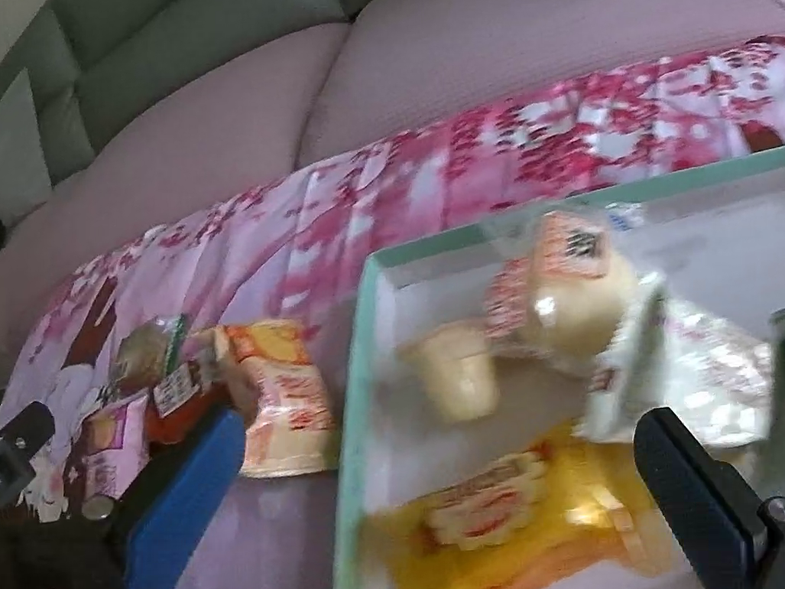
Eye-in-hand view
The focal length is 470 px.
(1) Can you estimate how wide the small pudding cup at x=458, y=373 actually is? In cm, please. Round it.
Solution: Close to 3 cm.
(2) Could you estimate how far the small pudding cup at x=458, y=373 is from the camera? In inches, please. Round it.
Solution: Approximately 7 in.
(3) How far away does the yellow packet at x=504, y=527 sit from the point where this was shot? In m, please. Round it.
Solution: Depth: 0.12 m.
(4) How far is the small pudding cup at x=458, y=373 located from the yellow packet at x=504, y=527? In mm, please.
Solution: Approximately 73 mm.
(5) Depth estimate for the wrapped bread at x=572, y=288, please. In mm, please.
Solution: The camera is 173 mm from the wrapped bread at x=572, y=288.
